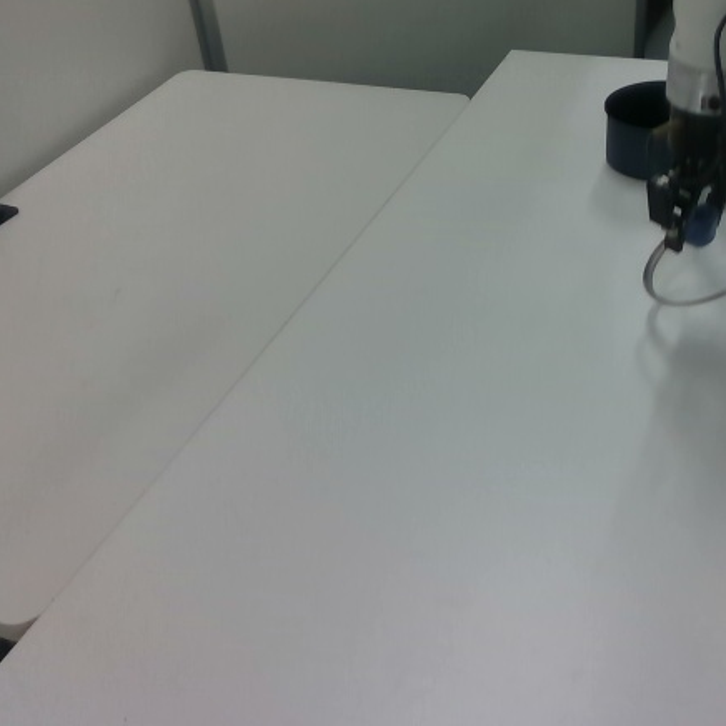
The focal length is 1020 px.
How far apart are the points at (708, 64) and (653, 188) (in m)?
0.146
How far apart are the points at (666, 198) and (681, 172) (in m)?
0.032
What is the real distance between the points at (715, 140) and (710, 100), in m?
0.052
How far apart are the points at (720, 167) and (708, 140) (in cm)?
6.0
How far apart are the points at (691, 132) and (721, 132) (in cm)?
2.9
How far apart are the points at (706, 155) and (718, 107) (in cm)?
5.8
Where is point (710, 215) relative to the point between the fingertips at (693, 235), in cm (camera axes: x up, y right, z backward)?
2.3, 2.0, -0.5
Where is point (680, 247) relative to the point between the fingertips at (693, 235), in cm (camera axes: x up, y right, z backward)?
-1.5, -2.1, 2.6
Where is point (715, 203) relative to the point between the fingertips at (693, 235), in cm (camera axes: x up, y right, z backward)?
3.4, 2.2, 1.0
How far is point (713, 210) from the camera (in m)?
1.140
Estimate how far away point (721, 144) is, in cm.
102.4
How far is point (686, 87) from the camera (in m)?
0.988
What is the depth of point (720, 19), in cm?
93.0
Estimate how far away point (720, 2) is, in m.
0.921
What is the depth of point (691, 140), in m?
1.027
